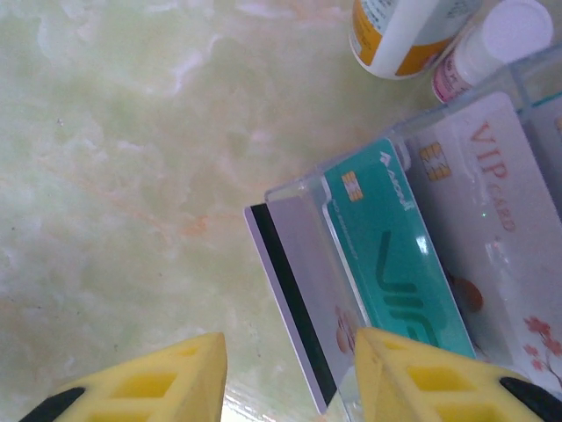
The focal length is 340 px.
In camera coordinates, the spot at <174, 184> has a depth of 188 mm.
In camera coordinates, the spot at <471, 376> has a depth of 65 mm.
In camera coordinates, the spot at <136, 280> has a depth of 189 mm.
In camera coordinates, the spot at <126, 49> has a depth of 191 mm.
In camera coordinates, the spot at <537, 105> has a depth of 89 mm.
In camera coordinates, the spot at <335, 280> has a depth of 181 mm.
